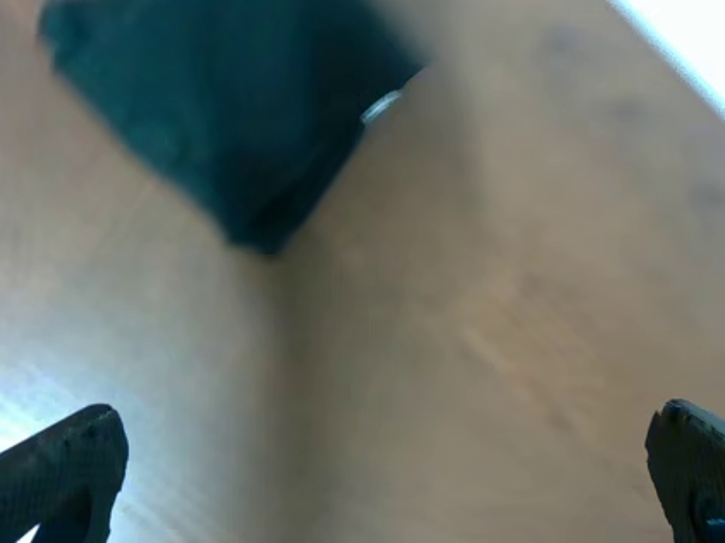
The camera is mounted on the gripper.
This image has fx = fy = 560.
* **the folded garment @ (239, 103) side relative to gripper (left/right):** Left
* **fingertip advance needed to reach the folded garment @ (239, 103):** 25 centimetres
